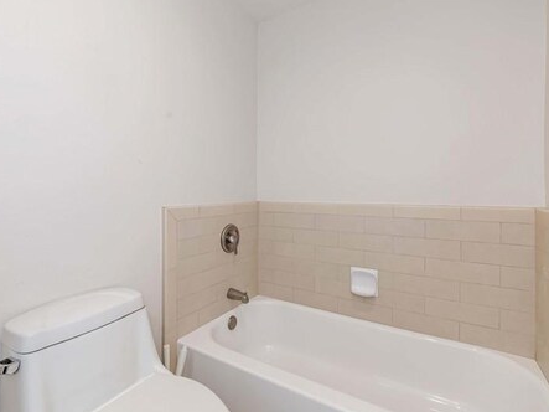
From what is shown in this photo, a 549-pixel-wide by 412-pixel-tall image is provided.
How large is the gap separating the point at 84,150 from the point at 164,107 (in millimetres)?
428

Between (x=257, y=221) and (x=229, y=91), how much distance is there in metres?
0.86

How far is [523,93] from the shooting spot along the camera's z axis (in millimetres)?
1369

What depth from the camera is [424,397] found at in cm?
155

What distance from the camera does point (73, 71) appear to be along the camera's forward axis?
1.02m

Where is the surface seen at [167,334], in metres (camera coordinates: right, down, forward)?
(-0.50, 0.59, 1.41)

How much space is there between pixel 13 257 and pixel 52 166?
0.30 meters

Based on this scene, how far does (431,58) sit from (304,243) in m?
1.21

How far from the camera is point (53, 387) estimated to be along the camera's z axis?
2.88ft

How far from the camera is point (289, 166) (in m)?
1.97

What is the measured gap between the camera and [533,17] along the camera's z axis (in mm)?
1326

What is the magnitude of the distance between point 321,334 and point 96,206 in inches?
54.6

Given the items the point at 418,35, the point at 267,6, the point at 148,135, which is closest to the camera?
the point at 148,135

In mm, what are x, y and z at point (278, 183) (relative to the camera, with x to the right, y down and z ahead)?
(14, -160, 2019)

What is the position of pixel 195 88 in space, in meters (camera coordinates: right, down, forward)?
(-0.42, -0.61, 1.53)

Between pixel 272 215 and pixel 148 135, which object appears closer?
pixel 148 135

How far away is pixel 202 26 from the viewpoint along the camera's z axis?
1566 millimetres

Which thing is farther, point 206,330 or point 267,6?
point 267,6

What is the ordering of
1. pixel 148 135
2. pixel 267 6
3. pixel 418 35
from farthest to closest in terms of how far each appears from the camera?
1. pixel 267 6
2. pixel 418 35
3. pixel 148 135

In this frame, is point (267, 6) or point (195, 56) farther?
point (267, 6)

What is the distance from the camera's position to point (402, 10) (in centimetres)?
158

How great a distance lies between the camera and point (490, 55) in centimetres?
141

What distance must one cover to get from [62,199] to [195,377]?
3.14 feet
